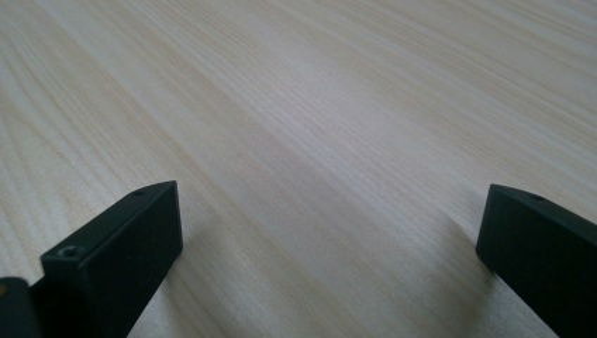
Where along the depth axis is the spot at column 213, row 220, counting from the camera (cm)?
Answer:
about 10.0 centimetres
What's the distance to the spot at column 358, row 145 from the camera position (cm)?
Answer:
about 11.2 centimetres
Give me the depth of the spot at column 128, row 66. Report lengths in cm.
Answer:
about 13.1 centimetres
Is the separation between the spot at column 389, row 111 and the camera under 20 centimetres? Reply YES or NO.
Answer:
YES
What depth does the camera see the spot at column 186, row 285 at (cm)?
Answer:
about 9.1 centimetres
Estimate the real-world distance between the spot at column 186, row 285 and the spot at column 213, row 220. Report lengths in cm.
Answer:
about 2.1 centimetres
